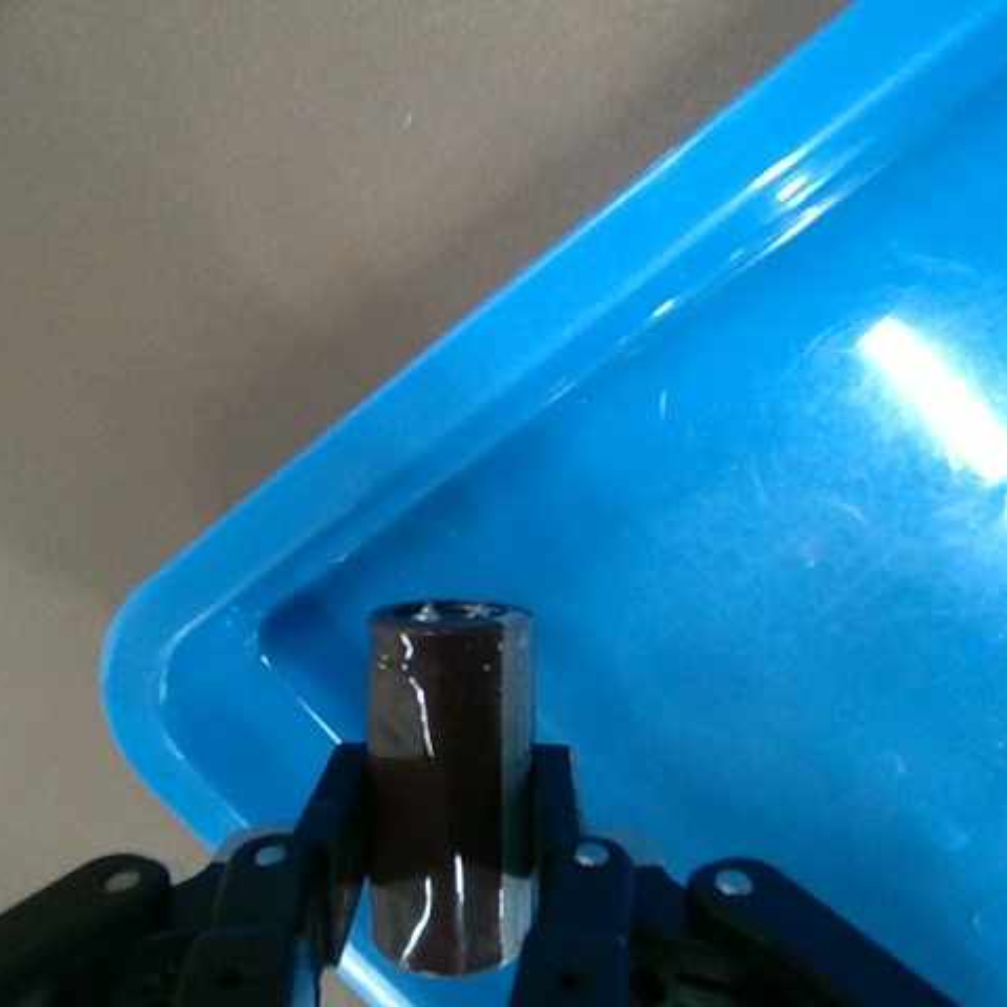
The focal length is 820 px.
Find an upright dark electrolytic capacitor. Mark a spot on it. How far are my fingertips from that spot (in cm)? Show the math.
Where the fingertips would meet: pixel (450, 819), depth ≈ 16.4 cm
Upright dark electrolytic capacitor: pixel (447, 785), depth ≈ 13.5 cm
Forward = object depth - fingertip depth = 13.5 - 16.4 = -2.9 cm
Right of the fingertips ≈ 0.1 cm
Down from the fingertips ≈ -1.7 cm
Straight-line distance = sqrt(forward^2 + right^2 + down^2) = sqrt((-2.9)^2 + 0.1^2 + (-1.7)^2) = 3.4 cm
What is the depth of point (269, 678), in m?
0.191
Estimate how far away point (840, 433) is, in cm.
16.1
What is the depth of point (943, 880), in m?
0.196
